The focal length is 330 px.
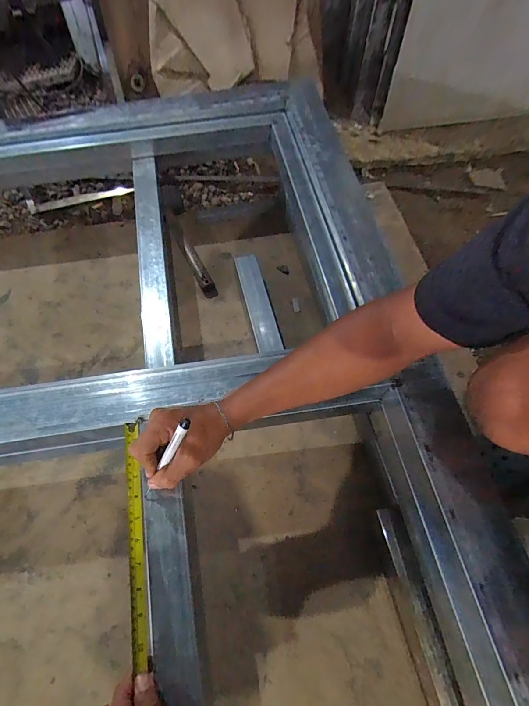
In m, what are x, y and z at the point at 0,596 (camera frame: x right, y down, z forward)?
(-0.426, 0.391, 0.411)

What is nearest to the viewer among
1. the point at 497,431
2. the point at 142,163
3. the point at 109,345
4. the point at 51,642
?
the point at 497,431

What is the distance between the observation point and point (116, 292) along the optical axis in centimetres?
76.7

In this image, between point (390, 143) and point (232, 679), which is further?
point (390, 143)

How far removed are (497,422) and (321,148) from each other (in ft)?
2.09

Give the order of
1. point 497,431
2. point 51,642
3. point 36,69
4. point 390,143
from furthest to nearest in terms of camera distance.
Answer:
point 36,69 > point 390,143 > point 51,642 > point 497,431

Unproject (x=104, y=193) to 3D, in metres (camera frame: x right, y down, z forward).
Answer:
(-0.475, -0.440, 0.977)

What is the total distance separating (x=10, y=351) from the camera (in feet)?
2.15

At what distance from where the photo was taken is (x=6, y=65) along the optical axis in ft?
3.90

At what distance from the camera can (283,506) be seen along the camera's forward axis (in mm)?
537

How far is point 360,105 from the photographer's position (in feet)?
3.82

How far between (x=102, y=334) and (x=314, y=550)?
0.61 m

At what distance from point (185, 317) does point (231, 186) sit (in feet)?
1.60

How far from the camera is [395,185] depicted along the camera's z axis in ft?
3.44

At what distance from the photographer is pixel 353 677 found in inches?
16.36

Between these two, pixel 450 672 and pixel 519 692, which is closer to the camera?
pixel 519 692

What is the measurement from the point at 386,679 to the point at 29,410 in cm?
63.9

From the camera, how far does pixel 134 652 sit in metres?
0.27

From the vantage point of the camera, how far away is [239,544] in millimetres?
494

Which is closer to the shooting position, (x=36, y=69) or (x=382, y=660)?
(x=382, y=660)

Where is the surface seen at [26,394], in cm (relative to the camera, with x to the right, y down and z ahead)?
(-35.1, 6.3, 43.0)

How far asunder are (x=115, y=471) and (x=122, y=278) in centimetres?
46.7

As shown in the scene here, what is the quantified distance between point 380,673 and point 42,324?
0.91 meters
